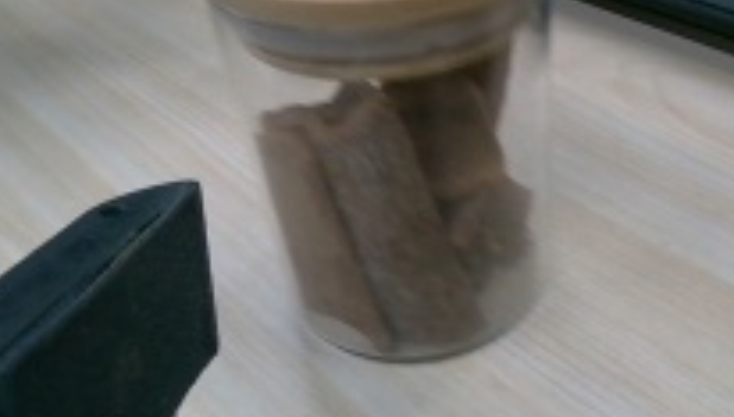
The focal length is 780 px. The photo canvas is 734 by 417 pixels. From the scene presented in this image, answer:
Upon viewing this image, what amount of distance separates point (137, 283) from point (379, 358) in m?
0.100

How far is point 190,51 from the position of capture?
294 mm

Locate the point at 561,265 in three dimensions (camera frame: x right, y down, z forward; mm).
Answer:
(48, 14, 186)

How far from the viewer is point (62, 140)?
25.9cm

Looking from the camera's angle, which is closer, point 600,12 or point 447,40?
point 447,40

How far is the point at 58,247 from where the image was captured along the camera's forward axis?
0.258 feet

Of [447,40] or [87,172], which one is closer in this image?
[447,40]

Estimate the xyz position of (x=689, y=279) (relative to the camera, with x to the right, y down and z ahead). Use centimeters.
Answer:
(7.7, 1.7, 17.6)

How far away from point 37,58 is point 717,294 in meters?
0.252

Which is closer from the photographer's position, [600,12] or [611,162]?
[611,162]

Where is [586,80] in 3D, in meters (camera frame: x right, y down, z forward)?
(0.072, -0.042, 0.246)

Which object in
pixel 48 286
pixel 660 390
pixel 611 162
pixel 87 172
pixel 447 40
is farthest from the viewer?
pixel 87 172

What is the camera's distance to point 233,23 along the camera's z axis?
12.9cm

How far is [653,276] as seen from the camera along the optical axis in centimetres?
17.9

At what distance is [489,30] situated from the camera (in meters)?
0.124

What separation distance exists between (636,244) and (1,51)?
0.815 feet

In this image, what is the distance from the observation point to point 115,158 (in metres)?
0.246

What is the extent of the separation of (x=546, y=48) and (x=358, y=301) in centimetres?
6.4

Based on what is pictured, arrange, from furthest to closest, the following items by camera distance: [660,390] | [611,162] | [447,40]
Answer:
[611,162], [660,390], [447,40]

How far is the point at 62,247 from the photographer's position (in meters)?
0.078

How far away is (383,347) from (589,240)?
2.37 inches

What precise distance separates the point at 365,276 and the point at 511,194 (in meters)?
0.033

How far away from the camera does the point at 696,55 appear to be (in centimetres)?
25.0
